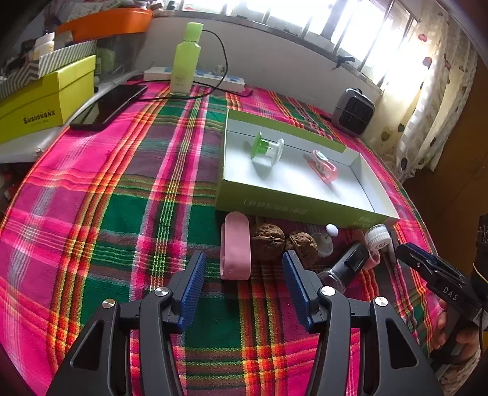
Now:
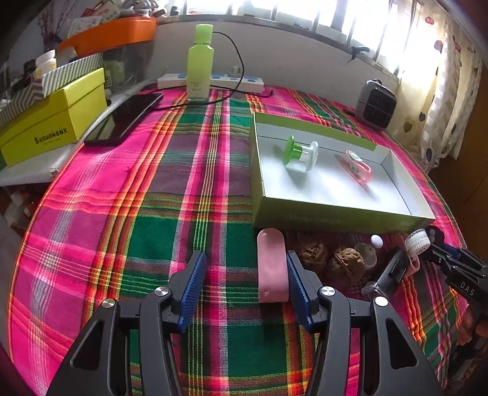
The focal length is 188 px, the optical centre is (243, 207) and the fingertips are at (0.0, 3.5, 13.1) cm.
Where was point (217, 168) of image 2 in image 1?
[188, 157]
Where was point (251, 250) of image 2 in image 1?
[212, 229]
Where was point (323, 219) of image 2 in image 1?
[281, 206]
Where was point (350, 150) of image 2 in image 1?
[318, 150]
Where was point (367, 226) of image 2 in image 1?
[326, 217]
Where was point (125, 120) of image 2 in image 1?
[109, 107]
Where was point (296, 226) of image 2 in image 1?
[255, 211]
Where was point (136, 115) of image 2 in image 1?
[120, 104]
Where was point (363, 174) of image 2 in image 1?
[328, 173]
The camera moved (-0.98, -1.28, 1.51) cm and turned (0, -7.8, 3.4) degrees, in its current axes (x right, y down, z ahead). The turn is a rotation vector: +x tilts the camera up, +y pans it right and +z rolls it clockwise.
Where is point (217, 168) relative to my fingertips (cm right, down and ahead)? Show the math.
Match in image 1: (188, 157)
Lens distortion: small
Corrected for the turn = (188, 157) rotated by (0, 7.8, -3.4) degrees = (212, 161)
Disparity in y = 161 - 168 = -7 px, too small to triangulate
Depth by eye ~ 18.5 cm
Right of the camera ~ -2.7 cm
Down from the camera ~ -3.9 cm
From the fingertips = (right, down, depth) - fingertips = (-2.7, -3.9, 18.5) - (0.0, 3.5, 13.1) = (-2.7, -7.4, 5.4) cm
Between the fingers? no
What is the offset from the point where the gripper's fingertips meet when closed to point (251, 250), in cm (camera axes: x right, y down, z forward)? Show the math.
Match in image 1: (212, 229)
Lens distortion: small
Corrected for the turn = (212, 229) rotated by (0, 7.8, -3.4) degrees = (239, 230)
Disparity in y = 230 - 250 = -20 px
Pixels from centre = 230 - 207 = 23 px
Depth = (focal length * move down - pixels from centre * move ahead) / disparity = (188 * (-1.28) - 23 * 1.51) / (-20) = (-240.64 - 34.73) / (-20) = -275.37 / (-20) = 13.8 cm
Right of the camera = (x - centre x) * depth / focal length = (251 - 243) * 13.8 / 188 = 0.6 cm
Down from the camera = (y - centre y) * depth / focal length = (250 - 207) * 13.8 / 188 = 3.2 cm
From the fingertips = (right, down, depth) - fingertips = (0.6, 3.2, 13.8) - (0.0, 3.5, 13.1) = (0.6, -0.3, 0.7) cm
Between the fingers? maybe
